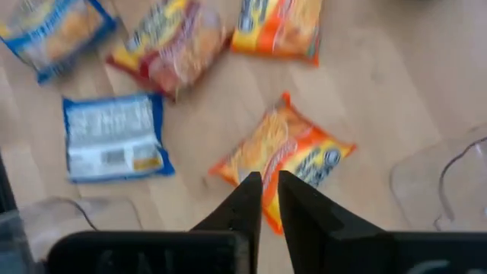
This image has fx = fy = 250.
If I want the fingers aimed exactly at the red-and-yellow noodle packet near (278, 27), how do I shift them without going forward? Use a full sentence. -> To line the gripper up with the red-and-yellow noodle packet near (278, 27), it should move 0.030 metres to the right and 0.077 metres up.
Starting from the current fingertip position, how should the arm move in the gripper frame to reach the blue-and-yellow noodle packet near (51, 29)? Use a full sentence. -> The gripper-frame move from the fingertips to the blue-and-yellow noodle packet near (51, 29) is 0.265 metres to the left, 0.077 metres up and 0.253 metres forward.
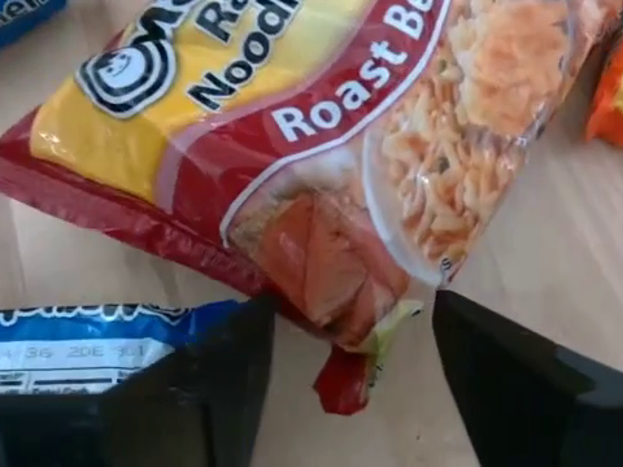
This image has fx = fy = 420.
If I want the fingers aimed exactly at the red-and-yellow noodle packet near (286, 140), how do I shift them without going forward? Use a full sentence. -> To line the gripper up with the red-and-yellow noodle packet near (286, 140), it should move 0.016 metres to the left and 0.044 metres up.
